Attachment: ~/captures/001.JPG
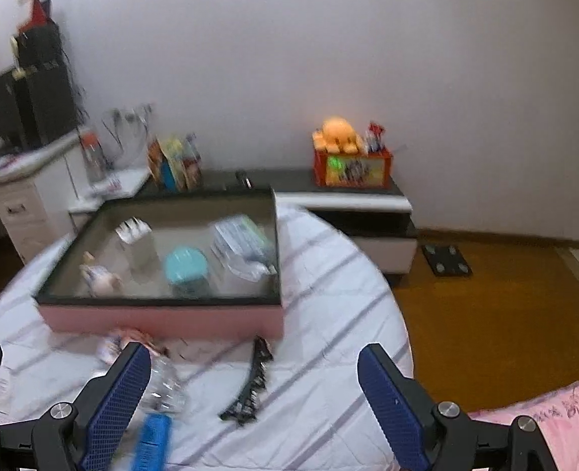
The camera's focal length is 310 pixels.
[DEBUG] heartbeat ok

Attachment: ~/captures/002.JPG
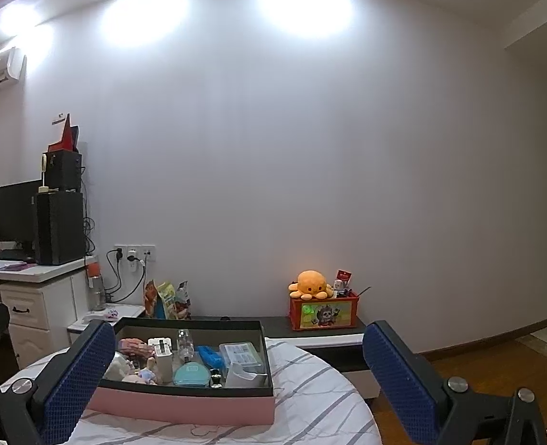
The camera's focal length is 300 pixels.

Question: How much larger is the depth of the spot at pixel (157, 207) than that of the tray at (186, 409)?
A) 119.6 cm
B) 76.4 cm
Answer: A

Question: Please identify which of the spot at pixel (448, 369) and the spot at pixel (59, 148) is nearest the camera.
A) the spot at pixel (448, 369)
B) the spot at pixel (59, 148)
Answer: B

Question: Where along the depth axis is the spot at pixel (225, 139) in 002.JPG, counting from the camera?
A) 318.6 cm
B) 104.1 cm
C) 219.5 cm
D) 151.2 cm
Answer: D

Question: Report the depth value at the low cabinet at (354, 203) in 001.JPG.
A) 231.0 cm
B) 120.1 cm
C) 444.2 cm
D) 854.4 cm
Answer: B

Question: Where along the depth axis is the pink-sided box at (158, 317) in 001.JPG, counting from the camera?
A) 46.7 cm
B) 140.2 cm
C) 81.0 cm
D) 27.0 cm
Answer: D

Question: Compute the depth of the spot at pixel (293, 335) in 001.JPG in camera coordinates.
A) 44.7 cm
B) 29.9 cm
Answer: B

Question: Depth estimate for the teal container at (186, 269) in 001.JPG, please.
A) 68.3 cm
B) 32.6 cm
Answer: B

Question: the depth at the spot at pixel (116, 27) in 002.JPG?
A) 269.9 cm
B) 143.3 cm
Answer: B

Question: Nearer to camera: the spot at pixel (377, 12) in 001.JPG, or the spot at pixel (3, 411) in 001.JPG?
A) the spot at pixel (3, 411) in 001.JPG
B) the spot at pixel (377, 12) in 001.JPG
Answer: A

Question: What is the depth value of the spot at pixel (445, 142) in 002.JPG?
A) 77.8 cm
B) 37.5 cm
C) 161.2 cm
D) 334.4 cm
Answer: C

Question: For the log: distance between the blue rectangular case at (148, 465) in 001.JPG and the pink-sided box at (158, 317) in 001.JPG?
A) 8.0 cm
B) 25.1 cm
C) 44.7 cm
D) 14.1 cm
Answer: D

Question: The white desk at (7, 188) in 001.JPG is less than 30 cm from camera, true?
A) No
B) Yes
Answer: A

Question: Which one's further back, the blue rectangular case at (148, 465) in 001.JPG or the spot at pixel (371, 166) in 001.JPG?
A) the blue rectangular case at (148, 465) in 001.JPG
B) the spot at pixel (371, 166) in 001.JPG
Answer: B

